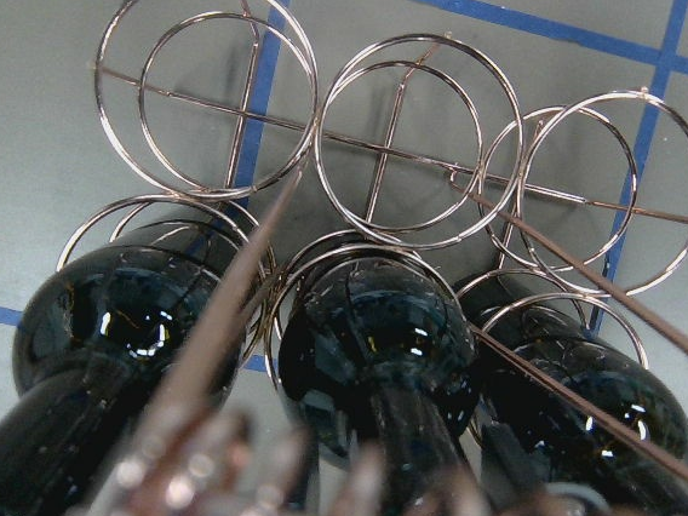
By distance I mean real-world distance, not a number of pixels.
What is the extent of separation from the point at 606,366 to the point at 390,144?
187 millimetres

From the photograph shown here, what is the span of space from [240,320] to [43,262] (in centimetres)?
17.7

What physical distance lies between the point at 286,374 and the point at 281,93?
195 millimetres

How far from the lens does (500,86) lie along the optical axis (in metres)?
0.337

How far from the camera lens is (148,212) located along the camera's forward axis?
13.26 inches

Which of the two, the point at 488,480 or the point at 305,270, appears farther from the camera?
the point at 305,270

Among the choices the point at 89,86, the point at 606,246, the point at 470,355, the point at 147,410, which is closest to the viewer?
the point at 147,410

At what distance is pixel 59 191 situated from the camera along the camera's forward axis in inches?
13.14

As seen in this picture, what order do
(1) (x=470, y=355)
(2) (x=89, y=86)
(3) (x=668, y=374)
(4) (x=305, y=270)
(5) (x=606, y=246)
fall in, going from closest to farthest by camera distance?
(1) (x=470, y=355)
(4) (x=305, y=270)
(2) (x=89, y=86)
(5) (x=606, y=246)
(3) (x=668, y=374)

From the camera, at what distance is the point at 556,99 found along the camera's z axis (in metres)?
0.340

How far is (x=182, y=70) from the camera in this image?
0.327 meters

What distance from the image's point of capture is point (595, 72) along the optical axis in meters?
0.339

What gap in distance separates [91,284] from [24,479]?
3.00 inches

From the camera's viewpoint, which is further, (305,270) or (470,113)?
(470,113)

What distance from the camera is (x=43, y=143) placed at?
329 millimetres

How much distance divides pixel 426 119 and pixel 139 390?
242 mm

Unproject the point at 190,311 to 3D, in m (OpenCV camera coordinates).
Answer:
(-0.050, 0.018, 0.186)

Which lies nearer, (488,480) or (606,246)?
(488,480)

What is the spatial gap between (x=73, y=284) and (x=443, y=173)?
0.228 metres

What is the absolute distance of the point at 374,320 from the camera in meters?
0.175

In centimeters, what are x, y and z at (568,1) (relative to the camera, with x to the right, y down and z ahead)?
(13.5, -15.4, 33.2)

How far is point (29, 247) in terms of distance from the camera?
0.338m

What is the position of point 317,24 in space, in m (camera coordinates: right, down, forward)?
(-0.015, -0.136, 0.327)
